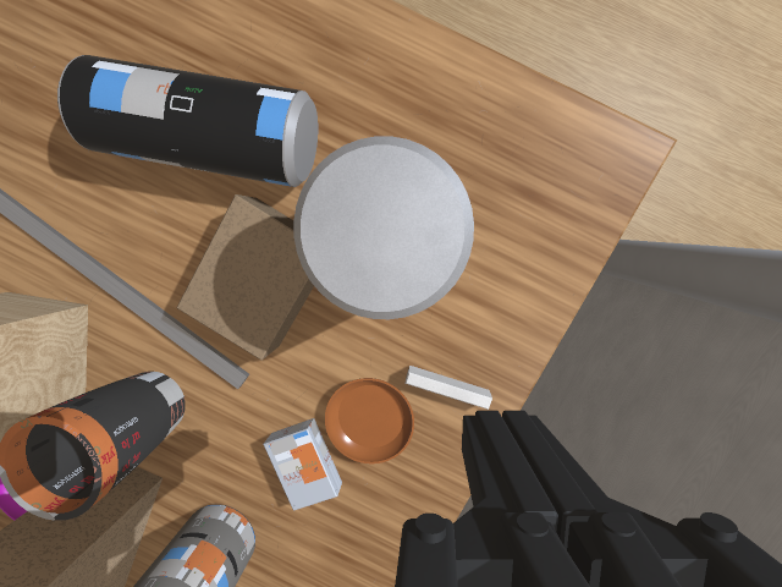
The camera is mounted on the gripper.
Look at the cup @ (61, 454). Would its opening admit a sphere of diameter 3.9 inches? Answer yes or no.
No.
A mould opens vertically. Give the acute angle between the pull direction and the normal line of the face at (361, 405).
0°.
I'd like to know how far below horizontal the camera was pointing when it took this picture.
80°.
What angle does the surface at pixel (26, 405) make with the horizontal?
90°.
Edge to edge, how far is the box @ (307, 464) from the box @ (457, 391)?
2.8 inches.
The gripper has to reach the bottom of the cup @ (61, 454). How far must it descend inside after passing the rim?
3.4 inches.
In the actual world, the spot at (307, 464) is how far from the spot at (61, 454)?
5.7 inches.
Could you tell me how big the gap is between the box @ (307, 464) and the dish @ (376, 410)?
0.3 inches.
